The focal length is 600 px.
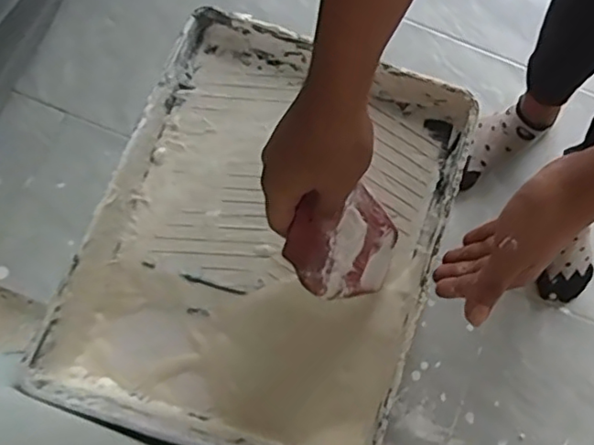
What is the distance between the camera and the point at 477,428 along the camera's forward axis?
0.930m

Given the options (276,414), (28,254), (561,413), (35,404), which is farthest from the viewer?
(28,254)

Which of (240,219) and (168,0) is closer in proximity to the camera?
(240,219)

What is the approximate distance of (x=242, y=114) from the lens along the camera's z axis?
55.6 centimetres

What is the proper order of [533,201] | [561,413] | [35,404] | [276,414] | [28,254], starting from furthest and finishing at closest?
1. [28,254]
2. [561,413]
3. [276,414]
4. [35,404]
5. [533,201]

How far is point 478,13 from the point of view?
104.7 centimetres

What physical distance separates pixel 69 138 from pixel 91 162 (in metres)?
0.050

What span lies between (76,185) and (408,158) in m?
0.679

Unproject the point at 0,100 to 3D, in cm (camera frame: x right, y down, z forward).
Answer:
(-45.8, -19.5, 104.2)

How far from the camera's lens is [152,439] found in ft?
1.550

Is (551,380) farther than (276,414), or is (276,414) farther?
(551,380)

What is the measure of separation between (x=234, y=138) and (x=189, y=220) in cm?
8.3

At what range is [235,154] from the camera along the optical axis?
21.86 inches

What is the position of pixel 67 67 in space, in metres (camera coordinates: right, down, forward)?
(-0.369, -0.259, 1.062)

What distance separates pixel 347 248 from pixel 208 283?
134 mm

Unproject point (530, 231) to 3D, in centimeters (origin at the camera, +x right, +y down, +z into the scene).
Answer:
(15.4, 0.6, 37.6)

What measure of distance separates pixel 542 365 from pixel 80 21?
0.958 m

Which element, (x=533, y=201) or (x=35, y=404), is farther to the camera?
(x=35, y=404)

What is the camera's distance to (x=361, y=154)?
0.424 metres

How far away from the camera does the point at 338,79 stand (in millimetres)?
399

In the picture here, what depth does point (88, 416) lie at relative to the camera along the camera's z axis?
0.475 m

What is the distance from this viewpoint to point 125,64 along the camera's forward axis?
1060mm

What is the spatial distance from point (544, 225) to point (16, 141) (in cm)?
91.4
